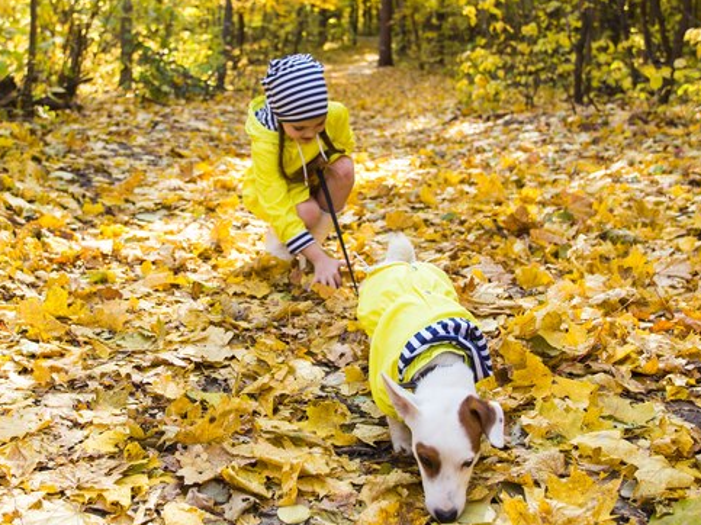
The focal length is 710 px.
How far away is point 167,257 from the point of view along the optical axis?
13.7 feet

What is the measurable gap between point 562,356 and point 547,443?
608mm

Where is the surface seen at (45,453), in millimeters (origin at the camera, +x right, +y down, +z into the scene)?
(-951, 595, 2209)

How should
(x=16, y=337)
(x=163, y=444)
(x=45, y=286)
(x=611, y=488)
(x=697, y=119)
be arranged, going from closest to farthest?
(x=611, y=488), (x=163, y=444), (x=16, y=337), (x=45, y=286), (x=697, y=119)

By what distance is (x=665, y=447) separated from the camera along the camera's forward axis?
2.21 metres

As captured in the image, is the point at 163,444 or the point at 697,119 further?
the point at 697,119

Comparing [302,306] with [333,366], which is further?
[302,306]

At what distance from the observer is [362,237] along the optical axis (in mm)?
4672

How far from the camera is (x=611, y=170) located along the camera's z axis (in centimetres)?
575

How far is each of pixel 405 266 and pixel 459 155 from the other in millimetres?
4749

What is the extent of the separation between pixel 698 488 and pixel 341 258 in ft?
8.63

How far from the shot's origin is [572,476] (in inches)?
78.7

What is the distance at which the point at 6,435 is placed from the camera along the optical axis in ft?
7.35

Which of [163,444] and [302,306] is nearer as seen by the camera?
[163,444]

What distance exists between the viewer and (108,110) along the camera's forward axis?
866 cm

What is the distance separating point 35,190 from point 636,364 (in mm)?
3985

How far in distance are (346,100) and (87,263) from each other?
10813mm

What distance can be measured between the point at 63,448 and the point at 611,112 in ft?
23.8

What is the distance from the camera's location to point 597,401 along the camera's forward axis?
98.9 inches

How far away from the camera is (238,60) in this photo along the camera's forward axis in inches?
547

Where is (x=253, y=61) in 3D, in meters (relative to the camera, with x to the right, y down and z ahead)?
(-2.58, -5.34, 18.70)

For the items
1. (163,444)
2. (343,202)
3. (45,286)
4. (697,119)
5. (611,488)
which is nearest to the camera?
(611,488)

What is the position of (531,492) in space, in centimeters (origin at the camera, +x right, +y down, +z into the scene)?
(51, 65, 202)
